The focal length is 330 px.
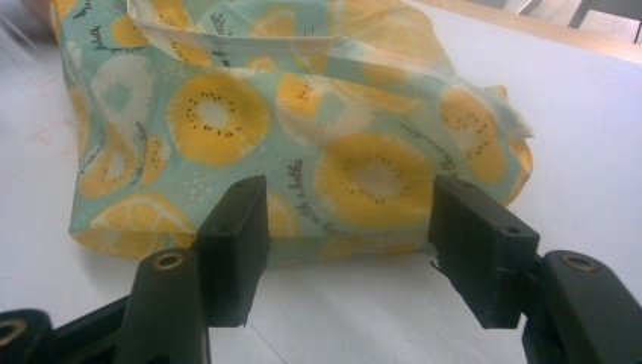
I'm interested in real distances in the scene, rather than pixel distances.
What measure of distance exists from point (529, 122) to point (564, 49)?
13.7cm

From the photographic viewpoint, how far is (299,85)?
152mm

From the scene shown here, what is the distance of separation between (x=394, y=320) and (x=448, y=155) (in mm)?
84

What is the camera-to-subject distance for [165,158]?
160 millimetres

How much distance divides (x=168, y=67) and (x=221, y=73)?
0.030 m

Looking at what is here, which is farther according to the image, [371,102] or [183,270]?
[371,102]

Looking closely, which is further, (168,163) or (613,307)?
(168,163)

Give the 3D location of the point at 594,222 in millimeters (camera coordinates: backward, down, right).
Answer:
(-196, 24, 164)

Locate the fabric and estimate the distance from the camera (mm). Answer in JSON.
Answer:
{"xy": [303, 144], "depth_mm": 148}

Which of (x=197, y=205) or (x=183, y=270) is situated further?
(x=197, y=205)

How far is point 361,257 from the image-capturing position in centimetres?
18.3

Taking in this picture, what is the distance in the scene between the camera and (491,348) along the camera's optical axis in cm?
15.3

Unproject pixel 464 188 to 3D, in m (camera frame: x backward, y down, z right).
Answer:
(-0.089, 0.002, 0.039)

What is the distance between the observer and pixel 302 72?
6.07 inches

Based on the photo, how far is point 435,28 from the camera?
36.2cm

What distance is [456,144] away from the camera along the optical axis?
0.135 m

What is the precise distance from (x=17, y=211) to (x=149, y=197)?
4.72 inches

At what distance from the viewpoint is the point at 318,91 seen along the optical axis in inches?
5.93
